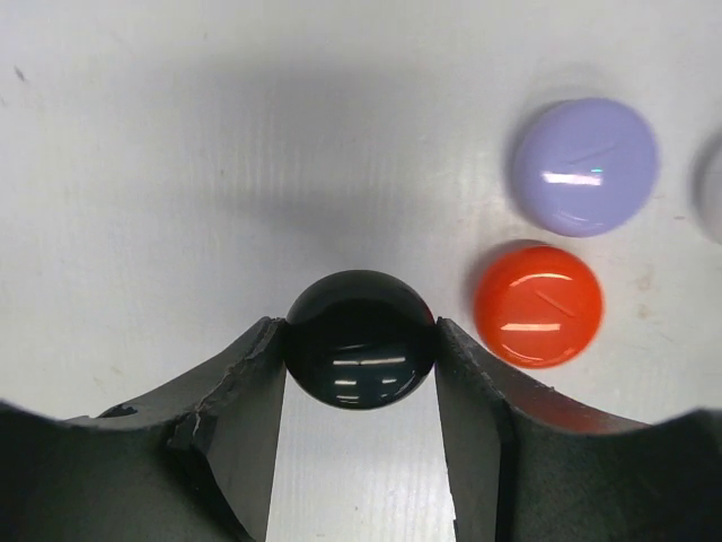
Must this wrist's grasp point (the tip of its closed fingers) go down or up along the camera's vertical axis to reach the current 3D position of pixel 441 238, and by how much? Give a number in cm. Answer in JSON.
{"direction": "up", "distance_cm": 3.3}

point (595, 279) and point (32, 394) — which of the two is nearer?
point (595, 279)

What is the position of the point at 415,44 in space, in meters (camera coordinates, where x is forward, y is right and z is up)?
(0.165, 0.020, 0.086)

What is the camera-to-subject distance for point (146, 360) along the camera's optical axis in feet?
0.656

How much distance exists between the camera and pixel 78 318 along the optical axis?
0.198 m

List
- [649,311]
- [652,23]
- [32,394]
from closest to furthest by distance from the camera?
[652,23], [649,311], [32,394]

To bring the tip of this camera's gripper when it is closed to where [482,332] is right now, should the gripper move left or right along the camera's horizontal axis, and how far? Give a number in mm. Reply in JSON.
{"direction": "right", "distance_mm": 47}

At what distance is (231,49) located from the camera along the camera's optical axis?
0.169 m

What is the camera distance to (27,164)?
183 millimetres

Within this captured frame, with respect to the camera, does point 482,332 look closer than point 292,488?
Yes

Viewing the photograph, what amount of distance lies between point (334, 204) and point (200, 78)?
0.235 feet

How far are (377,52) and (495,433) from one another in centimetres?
14.3

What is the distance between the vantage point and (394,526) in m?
0.212

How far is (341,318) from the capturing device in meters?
0.128

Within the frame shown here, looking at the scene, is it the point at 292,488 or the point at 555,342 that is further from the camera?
the point at 292,488

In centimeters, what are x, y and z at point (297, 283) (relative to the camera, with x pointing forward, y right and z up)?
(18.8, -2.7, -0.4)

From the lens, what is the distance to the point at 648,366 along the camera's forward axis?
0.614ft

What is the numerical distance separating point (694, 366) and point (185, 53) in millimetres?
245

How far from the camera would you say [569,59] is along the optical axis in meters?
0.163

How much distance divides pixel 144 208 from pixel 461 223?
0.132m

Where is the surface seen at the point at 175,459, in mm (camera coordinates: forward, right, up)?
(63, -27, -26)

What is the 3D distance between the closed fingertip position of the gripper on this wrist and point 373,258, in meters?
0.043

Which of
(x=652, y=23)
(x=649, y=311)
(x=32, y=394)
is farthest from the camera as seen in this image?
(x=32, y=394)

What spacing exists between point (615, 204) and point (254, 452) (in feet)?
0.466

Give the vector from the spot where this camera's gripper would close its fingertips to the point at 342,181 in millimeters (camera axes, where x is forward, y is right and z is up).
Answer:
(28, -8, 56)

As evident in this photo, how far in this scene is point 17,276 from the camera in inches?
7.66

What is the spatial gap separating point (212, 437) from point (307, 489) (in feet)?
0.498
